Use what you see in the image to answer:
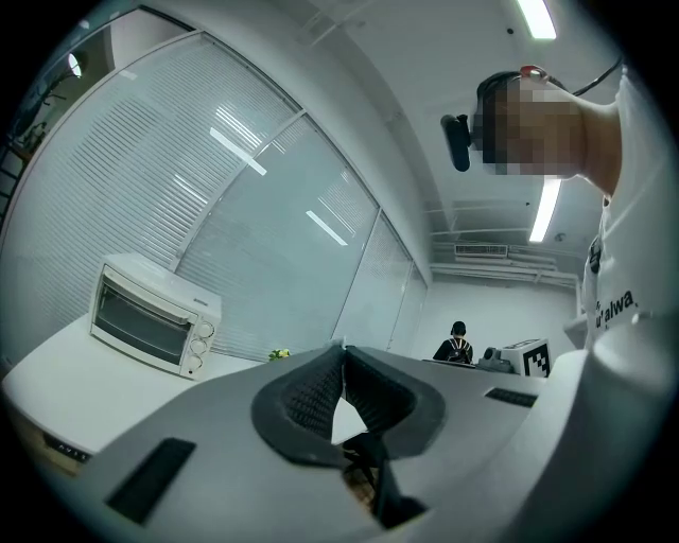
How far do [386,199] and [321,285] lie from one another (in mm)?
1289

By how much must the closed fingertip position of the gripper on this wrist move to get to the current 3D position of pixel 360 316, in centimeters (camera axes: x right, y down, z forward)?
(17.7, 40.4, 136.4)

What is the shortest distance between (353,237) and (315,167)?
63.4 centimetres

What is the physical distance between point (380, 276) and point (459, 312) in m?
2.43

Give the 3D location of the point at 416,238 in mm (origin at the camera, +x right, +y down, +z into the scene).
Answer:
(1269, -510, 2511)

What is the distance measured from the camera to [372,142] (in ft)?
4.95

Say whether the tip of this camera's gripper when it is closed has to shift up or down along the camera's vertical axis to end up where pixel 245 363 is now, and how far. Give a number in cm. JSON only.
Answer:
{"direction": "down", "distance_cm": 43.9}

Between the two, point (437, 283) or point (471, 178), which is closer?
point (471, 178)

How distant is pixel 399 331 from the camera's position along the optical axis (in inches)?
87.34

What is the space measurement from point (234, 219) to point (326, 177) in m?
0.73

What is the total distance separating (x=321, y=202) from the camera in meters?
1.09

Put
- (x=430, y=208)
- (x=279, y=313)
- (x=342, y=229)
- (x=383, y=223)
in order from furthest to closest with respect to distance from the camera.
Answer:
(x=430, y=208), (x=383, y=223), (x=342, y=229), (x=279, y=313)

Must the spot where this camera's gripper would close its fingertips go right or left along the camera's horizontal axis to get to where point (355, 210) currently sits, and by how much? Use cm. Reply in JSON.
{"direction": "right", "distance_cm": 12.8}

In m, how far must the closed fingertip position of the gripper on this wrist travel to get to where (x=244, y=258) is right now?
0.81

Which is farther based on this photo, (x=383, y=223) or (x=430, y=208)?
(x=430, y=208)

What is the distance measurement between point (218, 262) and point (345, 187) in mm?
1085

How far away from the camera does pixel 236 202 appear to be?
2.250 ft

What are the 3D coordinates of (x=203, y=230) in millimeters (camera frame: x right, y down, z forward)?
(-626, -173, 589)

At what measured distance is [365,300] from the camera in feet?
5.01

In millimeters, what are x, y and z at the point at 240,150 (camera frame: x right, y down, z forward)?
(-535, -633, 655)

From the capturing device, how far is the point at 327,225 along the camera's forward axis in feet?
3.74

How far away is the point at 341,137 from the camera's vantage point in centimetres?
114.8

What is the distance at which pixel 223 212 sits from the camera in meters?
0.65

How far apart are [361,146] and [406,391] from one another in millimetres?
1821

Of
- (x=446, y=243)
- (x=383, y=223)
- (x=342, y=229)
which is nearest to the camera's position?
(x=342, y=229)

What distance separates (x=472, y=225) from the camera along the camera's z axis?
102.09 inches

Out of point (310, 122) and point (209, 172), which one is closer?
point (209, 172)
